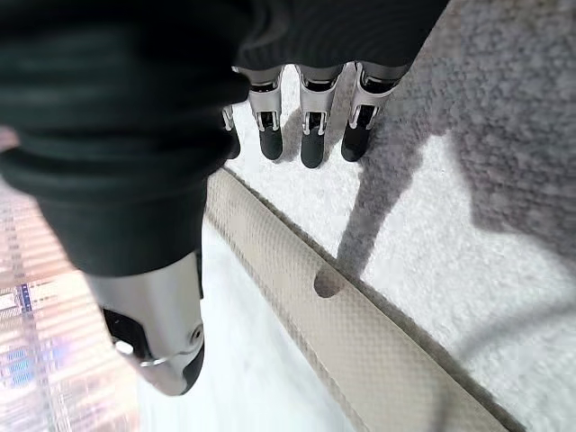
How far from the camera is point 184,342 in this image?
0.075 m

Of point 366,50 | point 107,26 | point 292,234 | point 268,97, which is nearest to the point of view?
point 107,26

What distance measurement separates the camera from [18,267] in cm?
77.8

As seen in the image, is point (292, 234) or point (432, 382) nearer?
point (432, 382)

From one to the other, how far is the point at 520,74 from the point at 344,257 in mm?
107

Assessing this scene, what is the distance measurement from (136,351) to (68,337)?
93.7cm

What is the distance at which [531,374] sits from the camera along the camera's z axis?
0.101 meters

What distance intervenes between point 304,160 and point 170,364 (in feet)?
0.425

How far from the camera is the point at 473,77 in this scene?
0.103 m

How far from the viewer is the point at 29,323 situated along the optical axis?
2.462 feet

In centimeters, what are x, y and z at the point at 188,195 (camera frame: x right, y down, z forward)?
(-1.8, -0.7, 5.8)

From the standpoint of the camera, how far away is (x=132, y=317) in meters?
0.065

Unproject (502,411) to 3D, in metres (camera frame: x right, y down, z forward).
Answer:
(0.088, 0.072, 0.109)

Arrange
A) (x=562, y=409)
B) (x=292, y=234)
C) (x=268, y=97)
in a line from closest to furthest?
(x=562, y=409) → (x=268, y=97) → (x=292, y=234)

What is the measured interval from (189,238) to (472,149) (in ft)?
0.351

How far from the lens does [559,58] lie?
84 millimetres

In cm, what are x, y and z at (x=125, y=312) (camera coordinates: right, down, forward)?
(-3.4, 1.9, 6.4)

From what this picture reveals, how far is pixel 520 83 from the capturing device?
0.305 feet

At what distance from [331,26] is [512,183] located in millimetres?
84

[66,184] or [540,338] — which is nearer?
[66,184]

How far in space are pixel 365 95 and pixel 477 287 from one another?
87 mm

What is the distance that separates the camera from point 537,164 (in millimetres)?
93

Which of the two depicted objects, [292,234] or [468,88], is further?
[292,234]
